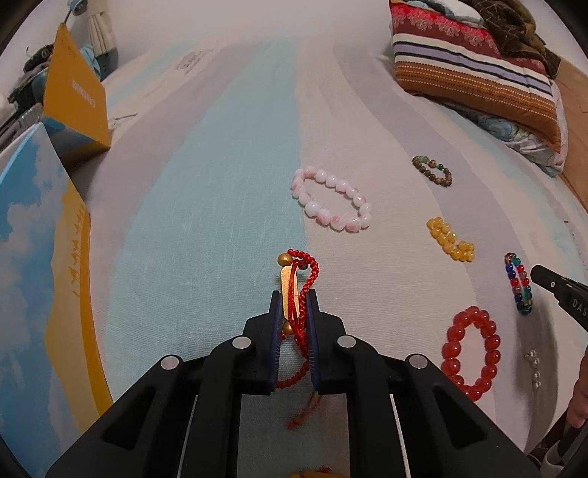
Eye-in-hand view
[request] Tell me whether the striped bed sheet at (x=218, y=184) is closer to the camera than point (x=366, y=299).
[reply] nope
[request] Please tell me the depth of point (x=153, y=145) as seen from the camera. [centimetres]
[reply] Roughly 25.7 cm.
[request] Depth estimate for point (x=264, y=413), please. [centimetres]
[reply] 10.4 cm, roughly.
[request] How far into the scene is point (x=115, y=206), counting from the camera in centimetres?
[reply] It's roughly 18.3 cm from the lens.
[request] Farther one, point (x=265, y=199) or point (x=152, y=297)?
[reply] Point (x=265, y=199) is the farther one.
